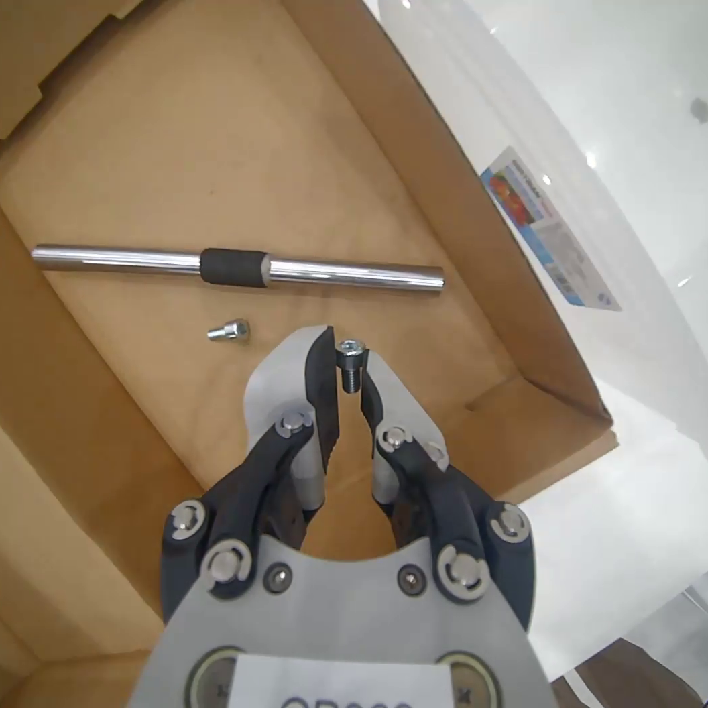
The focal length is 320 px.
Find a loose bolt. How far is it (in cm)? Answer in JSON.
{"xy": [228, 331], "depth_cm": 17.0}
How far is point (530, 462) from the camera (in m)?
0.121
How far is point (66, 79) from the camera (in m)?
0.158
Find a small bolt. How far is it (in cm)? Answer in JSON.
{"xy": [350, 364], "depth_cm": 12.8}
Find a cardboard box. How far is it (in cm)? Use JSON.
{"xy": [126, 167], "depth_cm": 16.6}
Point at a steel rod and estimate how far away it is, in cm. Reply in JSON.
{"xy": [233, 267], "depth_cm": 16.0}
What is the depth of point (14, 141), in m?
0.169
